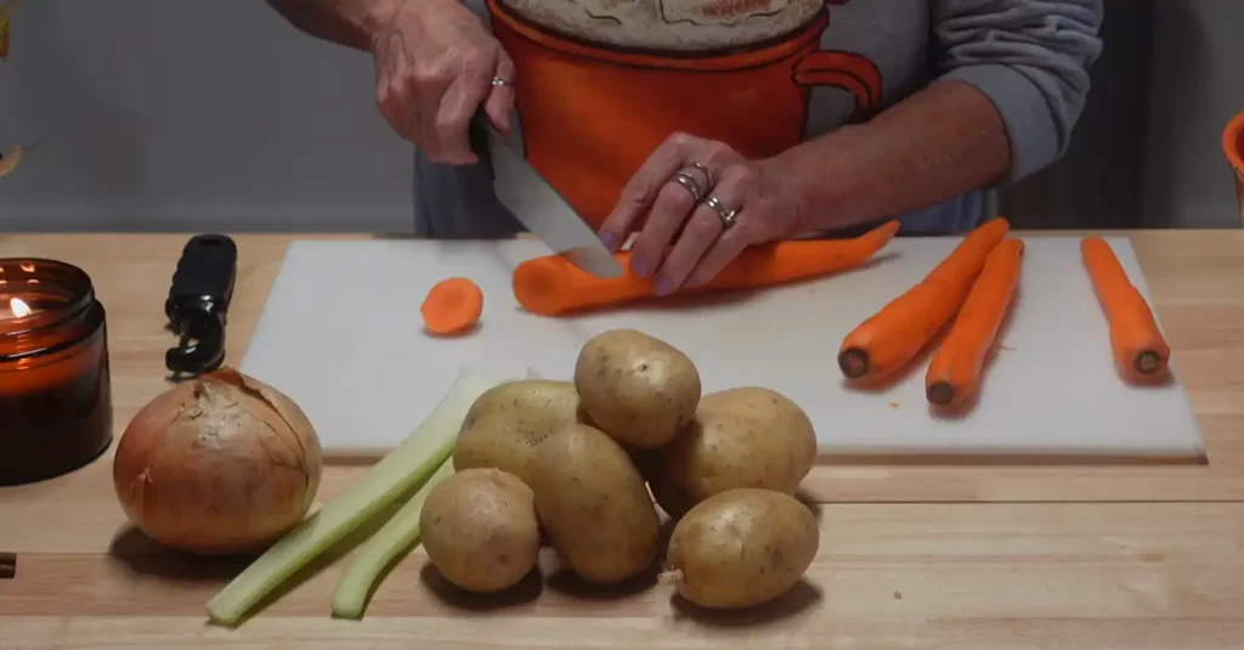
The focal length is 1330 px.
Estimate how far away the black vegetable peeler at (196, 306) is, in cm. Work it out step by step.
Endpoints: (208, 233), (187, 377)
Actual size ≈ 11.4 cm
Size in pixels = √((208 - 187)² + (377 - 233)²) = 146 px
Depth = focal length · actual size / size in pixels = 1330 · 11.4 / 146 = 103.8 cm
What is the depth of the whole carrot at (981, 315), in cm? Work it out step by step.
Endpoints: (1008, 238), (940, 410)
Actual size ≈ 14.0 cm
Size in pixels = √((1008 - 940)² + (410 - 238)²) = 185 px
Depth = focal length · actual size / size in pixels = 1330 · 14.0 / 185 = 100.6 cm
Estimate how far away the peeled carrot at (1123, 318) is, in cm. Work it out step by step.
Endpoints: (1102, 237), (1148, 385)
Actual size ≈ 11.8 cm
Size in pixels = √((1148 - 1102)² + (385 - 237)²) = 155 px
Depth = focal length · actual size / size in pixels = 1330 · 11.8 / 155 = 101.3 cm
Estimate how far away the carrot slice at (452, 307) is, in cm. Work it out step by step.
Endpoints: (420, 306), (483, 306)
Actual size ≈ 5.1 cm
Size in pixels = 483 - 420 = 63 px
Depth = focal length · actual size / size in pixels = 1330 · 5.1 / 63 = 107.7 cm
